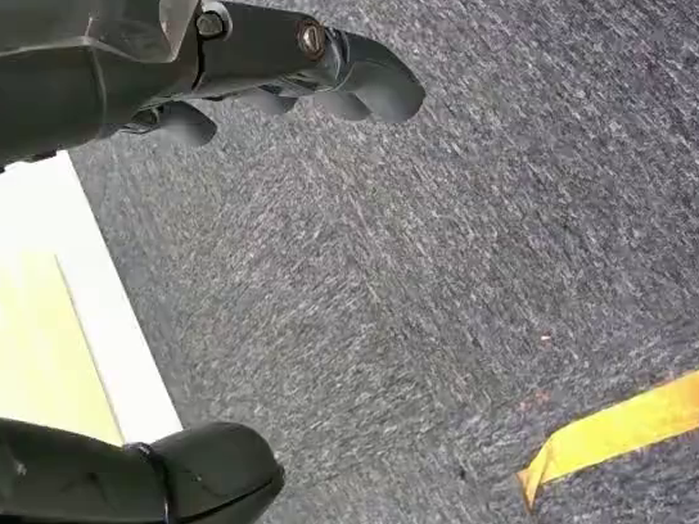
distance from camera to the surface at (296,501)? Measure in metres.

I'd say 0.694 m.

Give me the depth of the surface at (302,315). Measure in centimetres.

64.8 cm, roughly.

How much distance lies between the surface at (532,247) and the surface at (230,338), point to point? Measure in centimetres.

Looks like 42.4 cm.

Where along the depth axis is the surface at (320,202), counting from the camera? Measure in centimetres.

Around 60.9 cm.

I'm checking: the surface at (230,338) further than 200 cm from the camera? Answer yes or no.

no

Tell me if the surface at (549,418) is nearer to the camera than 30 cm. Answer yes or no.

no

